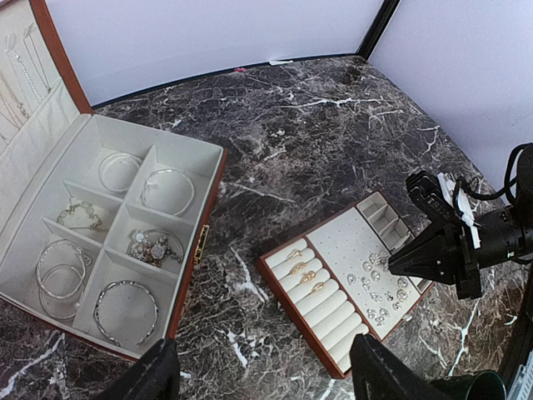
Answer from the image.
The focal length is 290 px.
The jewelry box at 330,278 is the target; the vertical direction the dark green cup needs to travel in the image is up.
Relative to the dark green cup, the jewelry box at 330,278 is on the left in the image.
